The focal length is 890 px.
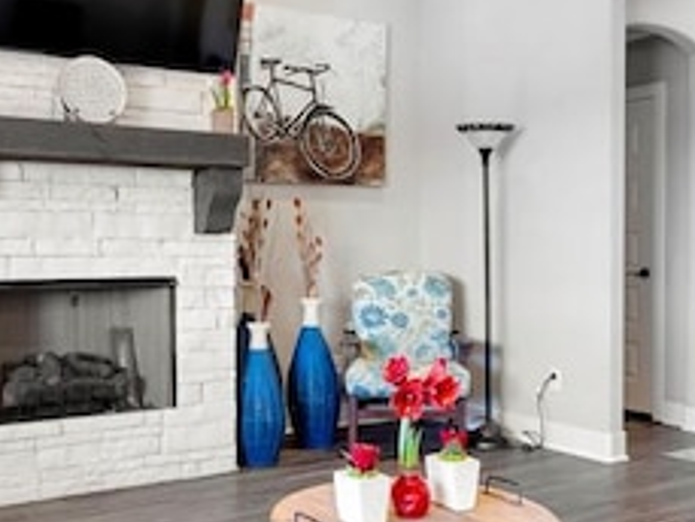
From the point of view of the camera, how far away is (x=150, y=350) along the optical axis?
14.1 feet

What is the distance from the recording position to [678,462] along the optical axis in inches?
184

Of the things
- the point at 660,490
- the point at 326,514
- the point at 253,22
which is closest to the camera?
the point at 326,514

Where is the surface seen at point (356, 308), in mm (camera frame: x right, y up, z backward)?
(42, -263, -5013)

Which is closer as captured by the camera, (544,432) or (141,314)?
(141,314)

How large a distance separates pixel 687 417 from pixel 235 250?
10.1 ft

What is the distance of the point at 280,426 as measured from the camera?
4.56 metres

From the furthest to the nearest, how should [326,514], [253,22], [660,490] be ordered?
[253,22]
[660,490]
[326,514]

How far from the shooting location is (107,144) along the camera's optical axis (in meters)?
3.83

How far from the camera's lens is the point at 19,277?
12.8 ft

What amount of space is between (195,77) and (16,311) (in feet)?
4.58

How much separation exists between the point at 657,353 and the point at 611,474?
170 cm

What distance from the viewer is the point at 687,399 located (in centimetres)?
570

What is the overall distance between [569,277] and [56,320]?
2.70m

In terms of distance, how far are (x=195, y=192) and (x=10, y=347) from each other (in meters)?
1.12

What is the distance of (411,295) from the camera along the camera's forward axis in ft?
16.6

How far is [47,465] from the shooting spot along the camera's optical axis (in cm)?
393

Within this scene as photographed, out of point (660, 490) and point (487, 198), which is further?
point (487, 198)

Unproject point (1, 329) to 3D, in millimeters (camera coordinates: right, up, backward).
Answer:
(-1558, -306, -3946)

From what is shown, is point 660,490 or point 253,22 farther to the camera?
point 253,22

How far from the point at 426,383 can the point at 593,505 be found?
2.13 m

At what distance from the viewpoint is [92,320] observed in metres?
4.19

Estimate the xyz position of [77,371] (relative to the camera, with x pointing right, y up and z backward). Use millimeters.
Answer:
(-1275, -520, -4148)
